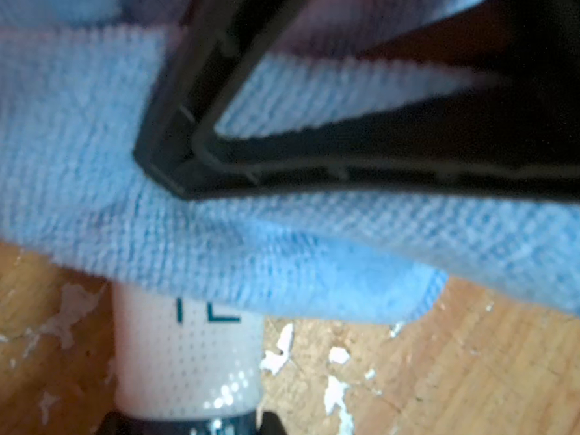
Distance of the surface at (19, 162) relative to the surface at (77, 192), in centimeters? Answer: The actual distance between the surface at (77, 192) and the surface at (19, 162) is close to 1.2 cm.
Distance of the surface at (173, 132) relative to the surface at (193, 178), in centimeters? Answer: The actual distance between the surface at (193, 178) and the surface at (173, 132) is close to 1.0 cm.
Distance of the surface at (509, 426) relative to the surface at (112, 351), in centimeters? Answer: The actual distance between the surface at (112, 351) and the surface at (509, 426) is close to 12.8 cm.
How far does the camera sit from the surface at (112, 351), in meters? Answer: The surface at (112, 351) lies at roughly 0.104 m from the camera.
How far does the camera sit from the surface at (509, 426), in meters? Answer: The distance from the camera to the surface at (509, 426) is 0.161 m.
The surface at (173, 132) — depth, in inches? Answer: The surface at (173, 132) lies at roughly 2.7 in from the camera.
